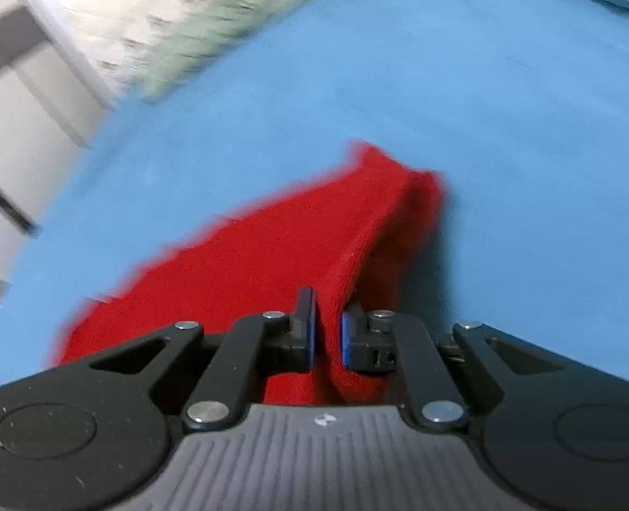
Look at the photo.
More than 4 centimetres between the camera and point (374, 336)?
A) Yes
B) No
A)
Could you estimate how far point (512, 216) is from the camera?
A) 24.7 centimetres
B) 15.7 centimetres
A)
From where this photo was taken, how far away is point (163, 379)?
A) 7.1 centimetres
B) 3.6 centimetres
C) 1.8 centimetres
A)
From the viewpoint of this shot, is point (5, 238) under 40 centimetres away?
A) No
B) Yes
A)
distance from camera to point (607, 319)?
A) 6.3 centimetres
B) 16.9 centimetres
C) 27.7 centimetres
D) 10.3 centimetres
B)
Could you estimate how far point (90, 124) is from the camera?
A) 71.6 centimetres
B) 36.3 centimetres
C) 141.0 centimetres
D) 278.0 centimetres
C)
